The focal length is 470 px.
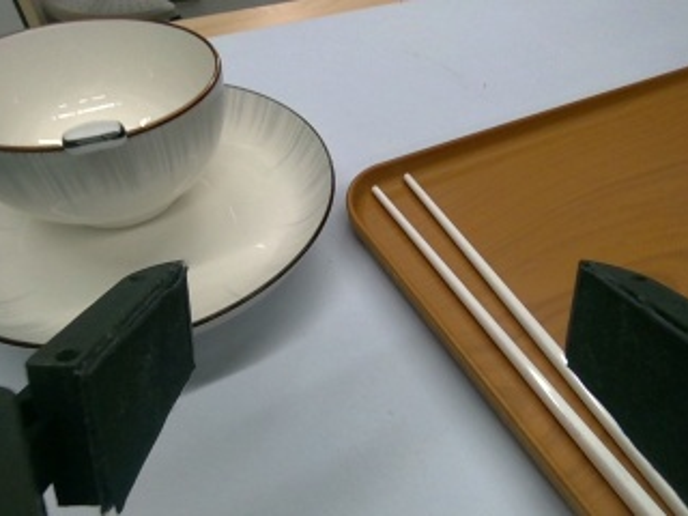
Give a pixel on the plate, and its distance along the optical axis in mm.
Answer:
[244, 228], 225 mm

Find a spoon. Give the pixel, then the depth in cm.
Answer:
[93, 134], 12.9 cm

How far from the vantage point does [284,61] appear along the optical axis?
0.36 metres

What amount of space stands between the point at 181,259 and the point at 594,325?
0.17 metres

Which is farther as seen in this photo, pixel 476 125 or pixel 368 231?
pixel 476 125

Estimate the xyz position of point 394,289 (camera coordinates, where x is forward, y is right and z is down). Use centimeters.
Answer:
(21.5, 2.3, 1.4)

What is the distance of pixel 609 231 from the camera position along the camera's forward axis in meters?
0.24

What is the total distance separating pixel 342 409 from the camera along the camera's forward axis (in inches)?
6.88

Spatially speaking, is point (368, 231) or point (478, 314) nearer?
point (478, 314)

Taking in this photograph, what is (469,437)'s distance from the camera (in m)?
0.17

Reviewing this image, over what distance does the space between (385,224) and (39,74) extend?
176mm

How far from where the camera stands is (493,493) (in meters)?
0.16

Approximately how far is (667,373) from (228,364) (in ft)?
0.49

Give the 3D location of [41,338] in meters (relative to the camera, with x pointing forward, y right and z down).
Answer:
(0.168, -0.111, 0.030)

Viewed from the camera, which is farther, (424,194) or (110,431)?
(424,194)

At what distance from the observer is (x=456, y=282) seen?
0.21 metres

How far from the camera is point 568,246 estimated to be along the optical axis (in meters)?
0.24

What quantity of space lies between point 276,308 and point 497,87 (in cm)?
25.0

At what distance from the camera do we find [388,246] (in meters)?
0.23
